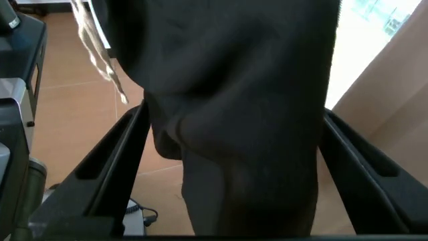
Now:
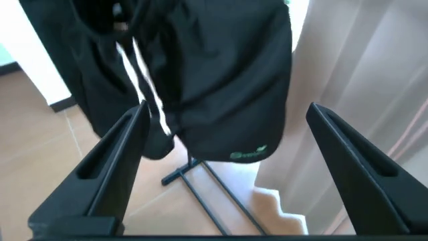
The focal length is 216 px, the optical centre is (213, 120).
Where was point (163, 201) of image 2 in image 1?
[177, 172]
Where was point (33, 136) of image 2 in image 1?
[80, 73]
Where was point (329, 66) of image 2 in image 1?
[415, 85]
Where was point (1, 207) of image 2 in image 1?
[39, 127]
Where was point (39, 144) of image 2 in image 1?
[82, 83]
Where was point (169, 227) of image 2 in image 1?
[176, 199]
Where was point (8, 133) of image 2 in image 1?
[60, 65]
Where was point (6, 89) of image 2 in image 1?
[69, 25]
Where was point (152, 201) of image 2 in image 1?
[167, 168]
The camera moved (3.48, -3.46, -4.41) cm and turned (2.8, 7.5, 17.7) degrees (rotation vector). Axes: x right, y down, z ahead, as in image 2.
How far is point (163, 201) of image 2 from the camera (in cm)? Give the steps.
Same point in image 1: (177, 172)
Lens distortion: small
Corrected for the turn = (177, 172) rotated by (-2.8, -7.5, -17.7) degrees = (167, 198)
Disparity in x = 167 - 163 = 4 px, too small to triangulate
Depth by eye ≈ 120.6 cm
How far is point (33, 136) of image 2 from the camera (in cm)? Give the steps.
Same point in image 1: (80, 73)
Lens distortion: too large to triangulate
Depth by eye ≈ 147.8 cm
